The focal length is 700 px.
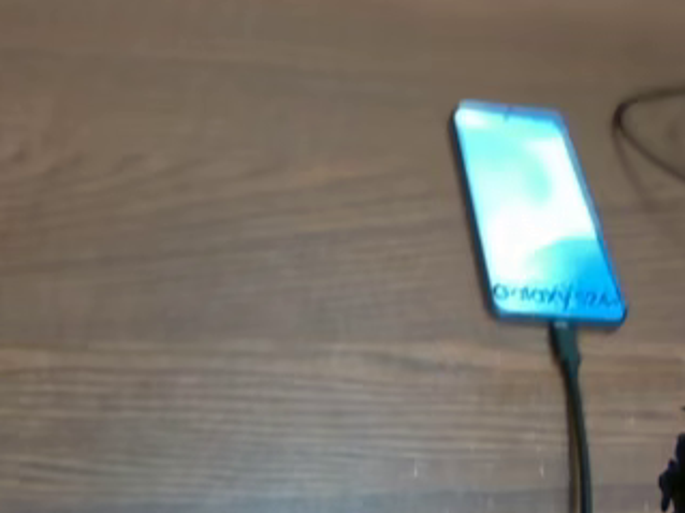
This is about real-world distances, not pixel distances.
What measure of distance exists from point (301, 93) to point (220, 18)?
0.299 ft

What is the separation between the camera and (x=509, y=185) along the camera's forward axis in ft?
1.38

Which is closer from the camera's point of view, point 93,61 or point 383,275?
point 383,275

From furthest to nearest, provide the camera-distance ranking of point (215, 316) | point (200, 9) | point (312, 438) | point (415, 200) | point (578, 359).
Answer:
point (200, 9)
point (415, 200)
point (578, 359)
point (215, 316)
point (312, 438)

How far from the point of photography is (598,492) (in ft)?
1.06

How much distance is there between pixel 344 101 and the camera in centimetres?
44.9

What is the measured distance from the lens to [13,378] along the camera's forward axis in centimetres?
29.2

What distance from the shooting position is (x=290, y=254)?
36.5 centimetres

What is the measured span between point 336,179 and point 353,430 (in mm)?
152

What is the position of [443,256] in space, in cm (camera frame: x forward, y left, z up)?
(38.6, -5.4, 0.1)

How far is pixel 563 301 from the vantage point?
1.227 ft

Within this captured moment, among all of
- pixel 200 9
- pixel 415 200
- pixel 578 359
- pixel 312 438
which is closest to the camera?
pixel 312 438

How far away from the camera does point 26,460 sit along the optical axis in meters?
0.27

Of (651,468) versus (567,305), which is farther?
(567,305)

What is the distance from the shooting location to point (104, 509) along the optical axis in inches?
10.64

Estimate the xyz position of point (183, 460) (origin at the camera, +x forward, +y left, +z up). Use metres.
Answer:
(0.289, 0.066, -0.084)

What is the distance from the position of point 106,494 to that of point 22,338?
0.267 feet

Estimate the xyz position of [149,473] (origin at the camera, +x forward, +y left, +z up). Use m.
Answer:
(0.282, 0.078, -0.087)

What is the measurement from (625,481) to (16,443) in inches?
10.44

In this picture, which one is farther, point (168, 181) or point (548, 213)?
point (548, 213)

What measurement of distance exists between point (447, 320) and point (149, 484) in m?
0.16

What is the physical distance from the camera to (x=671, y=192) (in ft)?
1.51

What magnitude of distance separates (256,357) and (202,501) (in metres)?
0.07
